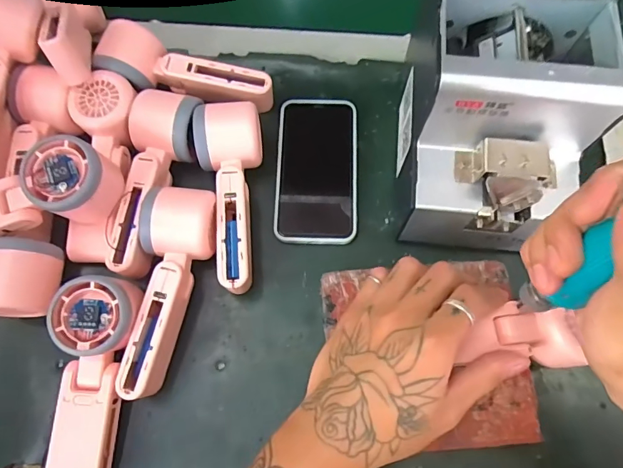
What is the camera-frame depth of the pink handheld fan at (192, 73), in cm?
40.7
